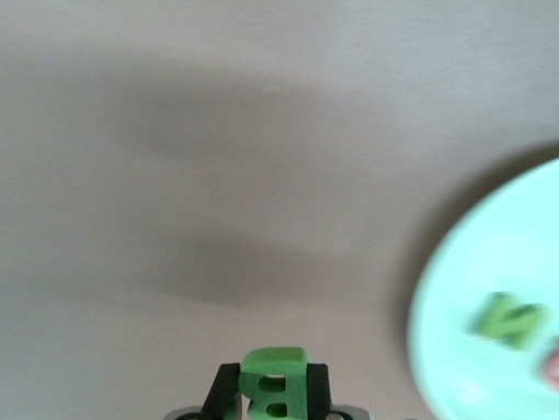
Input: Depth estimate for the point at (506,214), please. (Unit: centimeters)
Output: 22.3 cm
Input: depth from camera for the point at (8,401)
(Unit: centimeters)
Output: 30.2 cm
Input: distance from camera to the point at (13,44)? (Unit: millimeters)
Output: 231 mm
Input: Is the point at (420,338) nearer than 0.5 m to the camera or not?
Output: yes
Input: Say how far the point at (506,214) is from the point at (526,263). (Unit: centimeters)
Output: 3.3 cm
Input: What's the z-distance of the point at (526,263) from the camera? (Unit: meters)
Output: 0.230 m
